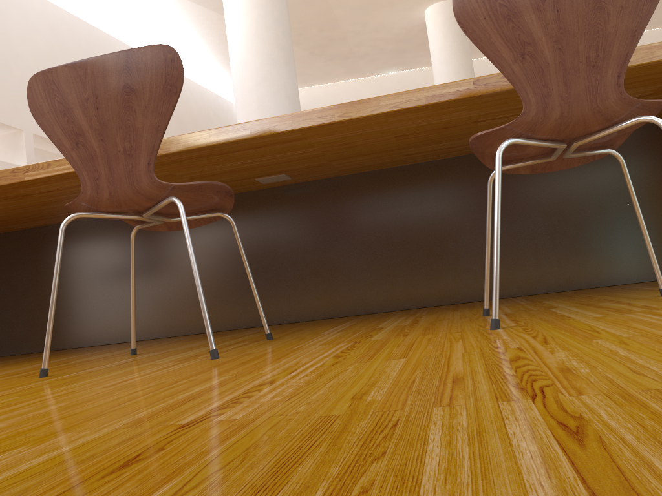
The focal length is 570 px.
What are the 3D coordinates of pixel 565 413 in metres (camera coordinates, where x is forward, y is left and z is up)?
(0.42, -0.17, -0.12)

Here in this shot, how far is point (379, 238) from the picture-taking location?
7.35 ft

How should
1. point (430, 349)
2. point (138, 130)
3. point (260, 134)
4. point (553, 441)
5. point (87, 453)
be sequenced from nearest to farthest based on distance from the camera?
point (553, 441) < point (87, 453) < point (430, 349) < point (138, 130) < point (260, 134)

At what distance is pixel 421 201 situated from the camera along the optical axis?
2210 millimetres

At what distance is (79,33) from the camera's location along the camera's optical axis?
15.6ft

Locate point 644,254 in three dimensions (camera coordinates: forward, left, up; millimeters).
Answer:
(2033, -1113, -22)

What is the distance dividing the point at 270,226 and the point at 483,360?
1.69 metres

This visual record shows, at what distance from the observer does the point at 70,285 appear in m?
2.52

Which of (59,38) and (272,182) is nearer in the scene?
(272,182)

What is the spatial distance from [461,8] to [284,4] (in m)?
2.93

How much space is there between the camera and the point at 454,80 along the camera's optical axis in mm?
5989

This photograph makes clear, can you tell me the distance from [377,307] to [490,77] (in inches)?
41.0

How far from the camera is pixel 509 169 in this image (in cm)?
140

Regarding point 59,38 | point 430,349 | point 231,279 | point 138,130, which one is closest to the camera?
point 430,349

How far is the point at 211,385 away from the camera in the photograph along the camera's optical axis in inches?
31.4

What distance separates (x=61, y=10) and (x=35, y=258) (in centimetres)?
289

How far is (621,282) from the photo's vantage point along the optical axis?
2.05 metres

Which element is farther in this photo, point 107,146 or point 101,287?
point 101,287

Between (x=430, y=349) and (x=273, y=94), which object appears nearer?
(x=430, y=349)

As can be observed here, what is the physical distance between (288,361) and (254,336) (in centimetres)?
84

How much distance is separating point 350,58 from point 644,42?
146 inches

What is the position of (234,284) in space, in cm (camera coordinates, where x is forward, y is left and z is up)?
(236, 39, -15)

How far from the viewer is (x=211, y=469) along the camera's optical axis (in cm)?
39
